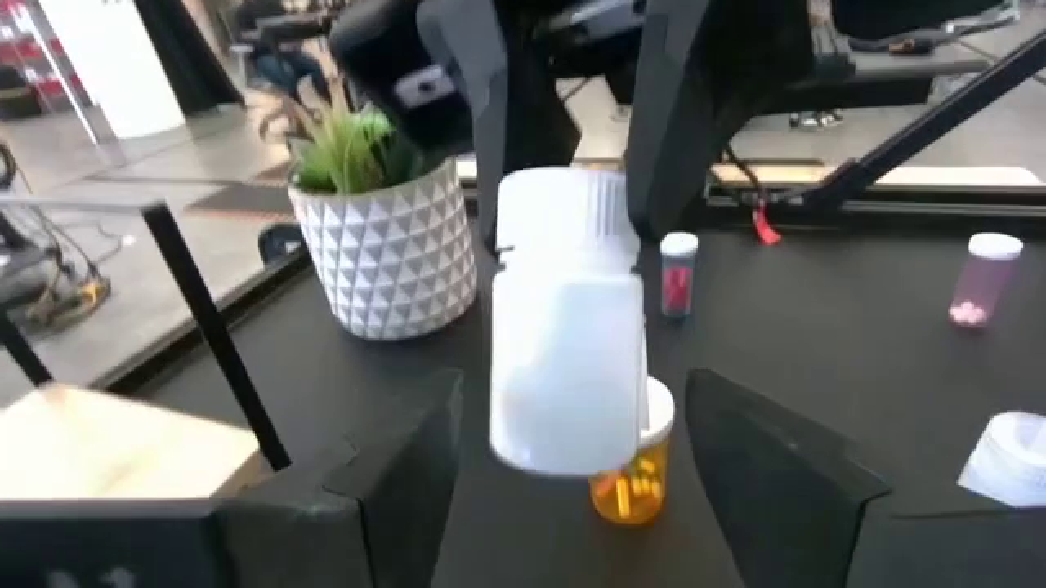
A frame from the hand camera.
Pick right or left: where is the pinkish medicine bottle @ (992, 247) relative to the white bottle @ (567, 369) in the photo?
[A] right [B] left

[A]

With respect to the pinkish medicine bottle @ (992, 247), is the white pot @ (386, 236) on the right or the left as seen in the photo?
[A] right [B] left

[B]

which direction in depth does the white bottle @ (567, 369) travel to get to the white pot @ (386, 236): farther from the camera or closer to it?
[A] farther [B] closer

[A]

The white bottle @ (567, 369) is fixed in place. Closer to the camera or farther from it: which way does the pinkish medicine bottle @ (992, 247) have to go to reach it?
[A] closer [B] farther

[A]

which way does the white bottle @ (567, 369) move in the image to get to the pinkish medicine bottle @ (992, 247), up or down?
[A] up [B] down

[A]

Would the robot find the white bottle @ (567, 369) too wide for its fingers, which open to 5 cm?
[A] Yes [B] No

[B]

In the image, does the white bottle @ (567, 369) appear up or down from the white pot @ (386, 236)?
[A] up [B] down

[B]

